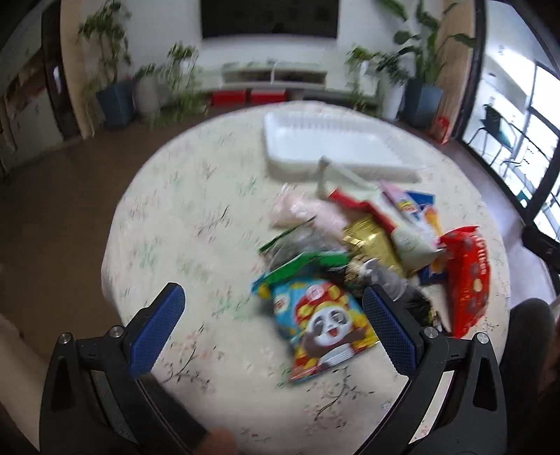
depth of the panda packet at (x=324, y=324): 5.0 inches
Euclidean the panda packet at (x=324, y=324)–pixel (x=182, y=226): 6.3 inches
pixel (x=182, y=226) depth from viewpoint: 8.1 inches
farther of pixel (x=443, y=141) and pixel (x=329, y=353): pixel (x=443, y=141)
